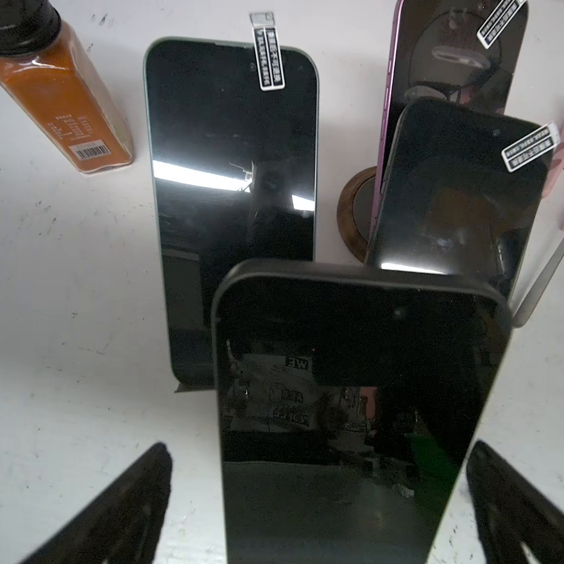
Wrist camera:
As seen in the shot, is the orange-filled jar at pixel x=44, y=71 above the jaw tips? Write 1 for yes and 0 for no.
1.

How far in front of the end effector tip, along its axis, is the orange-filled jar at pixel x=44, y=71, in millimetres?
149 mm from the fingertips.

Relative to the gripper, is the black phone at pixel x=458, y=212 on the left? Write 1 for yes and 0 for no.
0

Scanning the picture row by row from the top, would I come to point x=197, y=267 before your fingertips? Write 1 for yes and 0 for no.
1.

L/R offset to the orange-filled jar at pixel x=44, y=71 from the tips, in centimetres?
Roughly 15.2 cm left for the orange-filled jar at pixel x=44, y=71.

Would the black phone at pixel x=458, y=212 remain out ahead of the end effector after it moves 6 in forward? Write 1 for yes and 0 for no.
0

